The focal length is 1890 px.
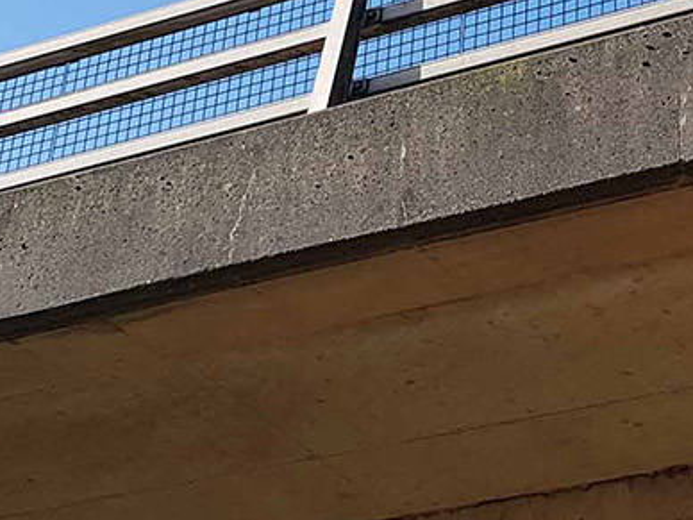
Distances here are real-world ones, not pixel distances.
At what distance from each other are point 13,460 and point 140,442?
52cm

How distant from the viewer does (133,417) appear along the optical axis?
6784 millimetres

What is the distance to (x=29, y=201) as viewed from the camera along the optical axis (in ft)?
20.2

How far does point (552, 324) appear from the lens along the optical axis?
235 inches

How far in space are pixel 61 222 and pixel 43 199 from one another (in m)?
0.13

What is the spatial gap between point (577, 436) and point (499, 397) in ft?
1.47

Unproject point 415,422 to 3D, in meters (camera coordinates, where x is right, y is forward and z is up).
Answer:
(0.25, 6.68, -0.57)

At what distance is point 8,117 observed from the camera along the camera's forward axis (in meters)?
7.08

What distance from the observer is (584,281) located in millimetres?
5738

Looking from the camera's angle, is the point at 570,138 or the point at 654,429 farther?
the point at 654,429

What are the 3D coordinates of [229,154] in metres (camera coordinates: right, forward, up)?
(-0.35, 5.88, 0.32)

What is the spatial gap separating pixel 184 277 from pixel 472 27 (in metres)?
1.26

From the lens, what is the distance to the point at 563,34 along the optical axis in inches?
229

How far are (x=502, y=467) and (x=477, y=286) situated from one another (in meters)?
1.38

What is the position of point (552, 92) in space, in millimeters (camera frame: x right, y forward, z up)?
(584, 5311, 476)

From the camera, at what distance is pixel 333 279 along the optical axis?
18.9 feet

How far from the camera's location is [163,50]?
271 inches

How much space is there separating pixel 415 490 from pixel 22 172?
73.8 inches

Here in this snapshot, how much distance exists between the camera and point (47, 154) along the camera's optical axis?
269 inches

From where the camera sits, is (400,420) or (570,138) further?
(400,420)
